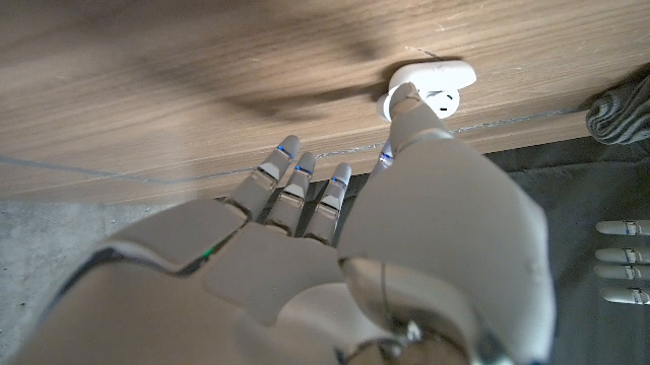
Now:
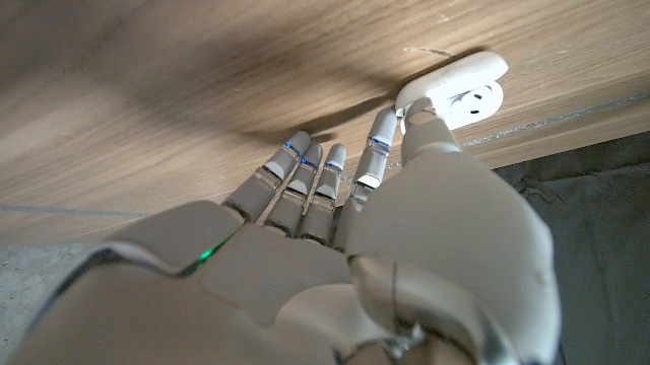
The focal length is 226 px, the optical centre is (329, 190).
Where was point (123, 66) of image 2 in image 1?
[153, 21]
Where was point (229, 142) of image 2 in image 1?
[229, 107]
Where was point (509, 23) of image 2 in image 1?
[486, 40]
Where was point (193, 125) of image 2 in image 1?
[200, 86]
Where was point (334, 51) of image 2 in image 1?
[350, 39]
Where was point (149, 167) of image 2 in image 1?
[138, 123]
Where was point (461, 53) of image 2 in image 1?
[445, 57]
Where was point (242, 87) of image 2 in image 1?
[260, 58]
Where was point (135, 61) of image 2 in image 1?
[168, 19]
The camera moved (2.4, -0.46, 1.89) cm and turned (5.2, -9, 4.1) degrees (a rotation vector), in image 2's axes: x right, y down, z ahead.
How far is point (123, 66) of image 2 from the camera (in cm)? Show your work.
Same point in image 1: (153, 21)
Lens distortion: small, but non-square pixels can throw off triangulation
Depth ≈ 9.7 cm
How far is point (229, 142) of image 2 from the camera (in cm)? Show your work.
Same point in image 1: (229, 107)
Lens distortion: small, but non-square pixels can throw off triangulation
Depth ≈ 17.3 cm
